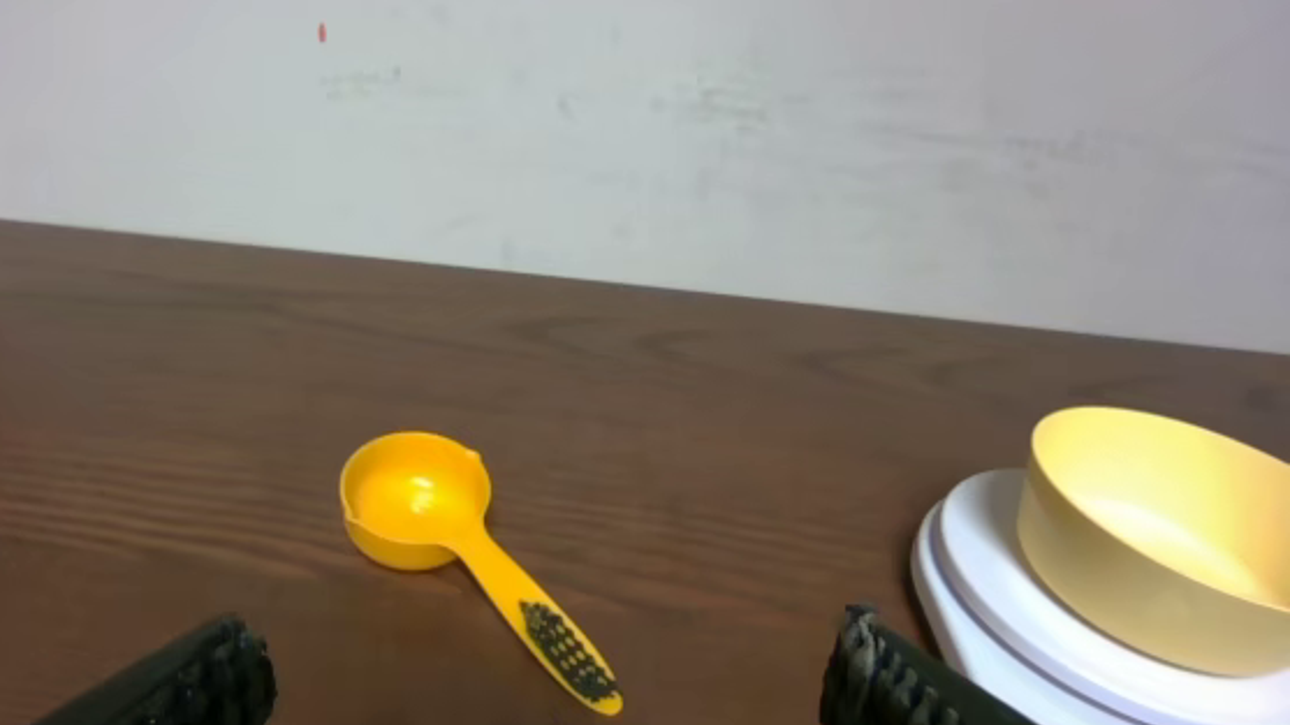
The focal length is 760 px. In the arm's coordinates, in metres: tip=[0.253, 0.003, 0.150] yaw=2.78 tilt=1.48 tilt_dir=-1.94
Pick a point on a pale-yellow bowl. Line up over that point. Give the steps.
Pale-yellow bowl: pixel (1154, 515)
Going straight down, the gripper lands: below the picture
Error right in the picture ≈ 0.272 m
Error up in the picture ≈ 0.186 m
Picture right, in the arm's axes = (cos(yaw), sin(yaw)) = (cos(2.78), sin(2.78)) = (-0.935, 0.354)
Picture up, in the arm's axes = (-sin(yaw), cos(yaw)) = (-0.354, -0.935)
Move = error right × picture right + error up × picture up = 0.272 × (-0.935, 0.354) + 0.186 × (-0.354, -0.935) = (-0.320, -0.078) m
Target = tip + move = (0.253, 0.003) + (-0.320, -0.078) = (-0.067, -0.075) m
Length of the move = √((-0.320)² + (-0.078)²) = 0.329 m
Lined up already (within 0.02 m)? 0.329 ≥ 0.02, so no
